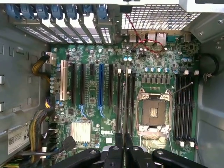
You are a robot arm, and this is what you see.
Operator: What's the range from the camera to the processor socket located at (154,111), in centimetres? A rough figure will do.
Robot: 30
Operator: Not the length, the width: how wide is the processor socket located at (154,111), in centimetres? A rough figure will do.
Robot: 8
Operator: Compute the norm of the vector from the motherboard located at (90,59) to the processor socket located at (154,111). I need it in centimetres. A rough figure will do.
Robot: 18
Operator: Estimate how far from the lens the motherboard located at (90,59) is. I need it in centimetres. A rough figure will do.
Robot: 30
